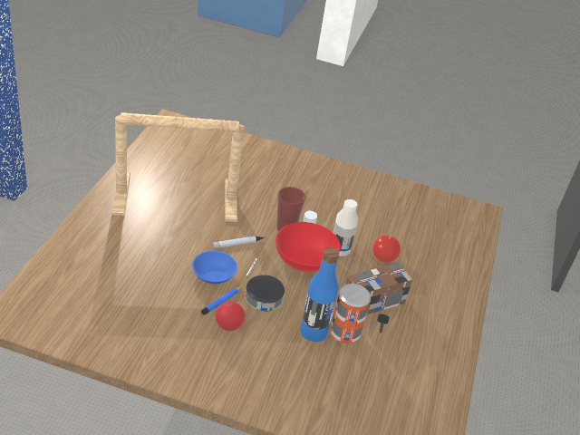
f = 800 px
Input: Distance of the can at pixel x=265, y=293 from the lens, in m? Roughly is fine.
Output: 1.7
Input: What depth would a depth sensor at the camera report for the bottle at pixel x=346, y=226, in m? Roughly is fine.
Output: 1.9
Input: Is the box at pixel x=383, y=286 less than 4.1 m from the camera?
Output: yes
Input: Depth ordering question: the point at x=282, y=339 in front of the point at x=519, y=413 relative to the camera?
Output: yes
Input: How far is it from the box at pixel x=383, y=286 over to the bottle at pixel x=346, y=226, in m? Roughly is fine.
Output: 0.2
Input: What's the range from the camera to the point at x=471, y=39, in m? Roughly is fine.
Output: 4.9
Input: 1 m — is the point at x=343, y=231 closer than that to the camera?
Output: no
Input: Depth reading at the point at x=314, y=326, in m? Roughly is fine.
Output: 1.7
